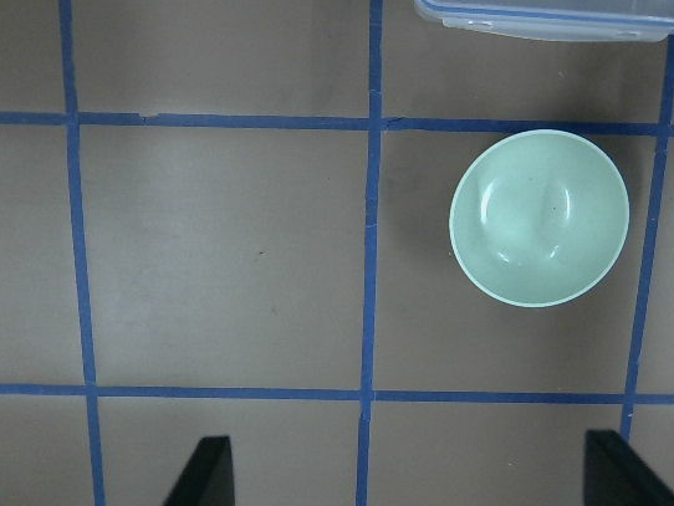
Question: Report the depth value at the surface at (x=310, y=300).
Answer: about 497 mm

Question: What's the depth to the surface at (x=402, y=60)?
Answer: about 451 mm

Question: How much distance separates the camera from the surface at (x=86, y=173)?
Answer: about 477 mm

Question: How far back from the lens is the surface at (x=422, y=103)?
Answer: about 458 mm

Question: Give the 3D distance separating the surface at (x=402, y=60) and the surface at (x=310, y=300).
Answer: about 212 mm

